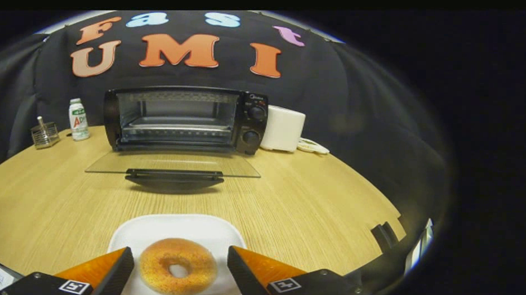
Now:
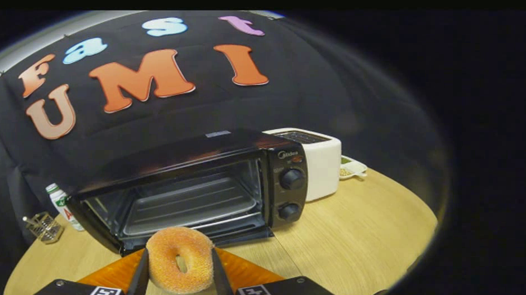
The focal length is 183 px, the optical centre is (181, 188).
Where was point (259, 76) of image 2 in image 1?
[274, 71]
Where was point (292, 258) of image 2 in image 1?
[246, 170]
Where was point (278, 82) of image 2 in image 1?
[288, 80]
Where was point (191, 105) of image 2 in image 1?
[207, 76]
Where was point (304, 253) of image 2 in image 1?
[256, 170]
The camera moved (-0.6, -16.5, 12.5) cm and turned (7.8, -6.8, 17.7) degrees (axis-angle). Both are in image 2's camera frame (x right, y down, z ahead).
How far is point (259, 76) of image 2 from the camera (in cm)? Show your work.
In image 1: (274, 71)
Lens distortion: too large to triangulate
Depth ≈ 56.0 cm
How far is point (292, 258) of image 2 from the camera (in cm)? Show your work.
In image 1: (246, 170)
Lens distortion: too large to triangulate
Depth ≈ 22.2 cm
